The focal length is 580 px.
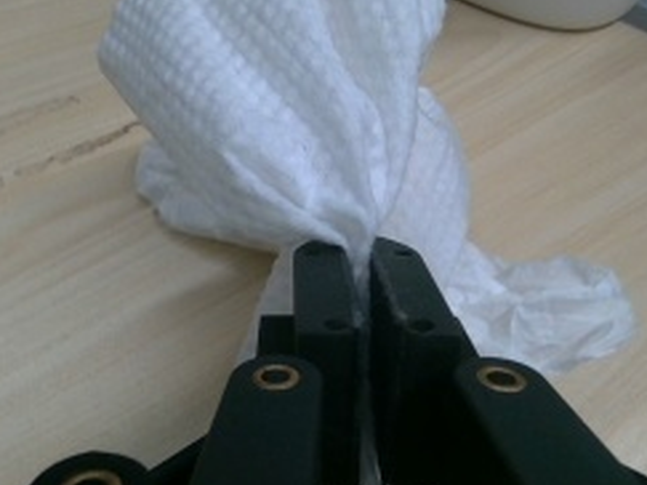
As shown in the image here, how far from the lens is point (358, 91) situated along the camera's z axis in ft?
0.382

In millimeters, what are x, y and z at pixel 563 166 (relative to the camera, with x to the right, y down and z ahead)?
(90, -29, 221)

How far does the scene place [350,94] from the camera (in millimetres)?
114

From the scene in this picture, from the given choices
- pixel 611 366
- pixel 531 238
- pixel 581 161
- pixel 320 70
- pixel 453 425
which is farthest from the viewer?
pixel 581 161

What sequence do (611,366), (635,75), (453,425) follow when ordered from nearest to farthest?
(453,425) < (611,366) < (635,75)

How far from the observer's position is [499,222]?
20.0cm

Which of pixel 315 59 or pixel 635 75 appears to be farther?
pixel 635 75

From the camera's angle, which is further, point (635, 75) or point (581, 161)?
point (635, 75)

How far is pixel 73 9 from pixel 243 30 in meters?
0.157

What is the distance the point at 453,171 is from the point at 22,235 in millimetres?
128

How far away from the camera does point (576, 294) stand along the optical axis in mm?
172

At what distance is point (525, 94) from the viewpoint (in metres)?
0.243

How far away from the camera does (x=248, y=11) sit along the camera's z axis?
4.50 inches

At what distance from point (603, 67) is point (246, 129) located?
213mm

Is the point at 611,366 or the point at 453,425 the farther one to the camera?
the point at 611,366

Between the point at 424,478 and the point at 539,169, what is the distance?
0.531 feet

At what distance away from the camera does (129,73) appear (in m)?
0.125

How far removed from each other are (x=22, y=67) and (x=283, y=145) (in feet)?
0.496

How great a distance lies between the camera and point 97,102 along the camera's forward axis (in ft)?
0.674

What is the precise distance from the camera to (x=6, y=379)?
5.68 inches

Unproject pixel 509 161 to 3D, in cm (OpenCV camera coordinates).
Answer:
(6.9, -3.0, 21.8)

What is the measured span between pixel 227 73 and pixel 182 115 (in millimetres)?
13

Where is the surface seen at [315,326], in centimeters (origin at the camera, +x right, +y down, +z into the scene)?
(-0.1, 1.1, 7.9)
